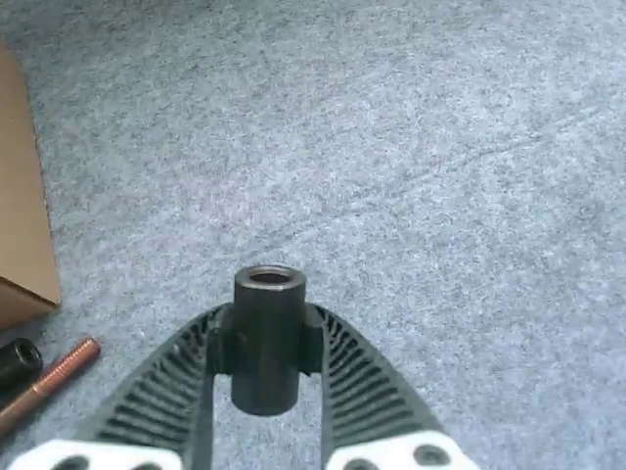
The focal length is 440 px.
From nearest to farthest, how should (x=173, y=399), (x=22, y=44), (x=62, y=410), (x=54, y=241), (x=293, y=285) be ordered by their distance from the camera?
(x=173, y=399), (x=293, y=285), (x=62, y=410), (x=54, y=241), (x=22, y=44)

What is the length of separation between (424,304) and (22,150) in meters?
0.220

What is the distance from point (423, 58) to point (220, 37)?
4.93 inches

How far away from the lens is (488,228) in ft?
0.672

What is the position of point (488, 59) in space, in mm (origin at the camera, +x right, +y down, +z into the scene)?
(101, -92, 248)

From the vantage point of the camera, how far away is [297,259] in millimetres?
209

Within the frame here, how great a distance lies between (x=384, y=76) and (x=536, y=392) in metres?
0.173

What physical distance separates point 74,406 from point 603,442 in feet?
0.688

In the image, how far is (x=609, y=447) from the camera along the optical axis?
162mm

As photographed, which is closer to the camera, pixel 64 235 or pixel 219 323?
pixel 219 323

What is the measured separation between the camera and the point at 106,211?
232mm

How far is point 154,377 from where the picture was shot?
9.3 cm

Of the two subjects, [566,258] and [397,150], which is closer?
[566,258]

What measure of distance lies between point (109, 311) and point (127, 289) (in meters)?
0.013

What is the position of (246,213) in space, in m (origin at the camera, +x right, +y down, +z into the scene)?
(-0.030, -0.006, 0.222)

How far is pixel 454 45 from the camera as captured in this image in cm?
25.5

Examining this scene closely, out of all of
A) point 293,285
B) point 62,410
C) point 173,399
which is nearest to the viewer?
point 173,399

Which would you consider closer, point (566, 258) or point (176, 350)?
point (176, 350)

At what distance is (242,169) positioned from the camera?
234 millimetres

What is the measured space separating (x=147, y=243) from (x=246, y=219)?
0.166 ft

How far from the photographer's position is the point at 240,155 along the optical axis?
0.782 feet

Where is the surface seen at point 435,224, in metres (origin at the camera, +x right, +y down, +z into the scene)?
(0.061, -0.001, 0.209)

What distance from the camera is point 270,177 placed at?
9.05 inches
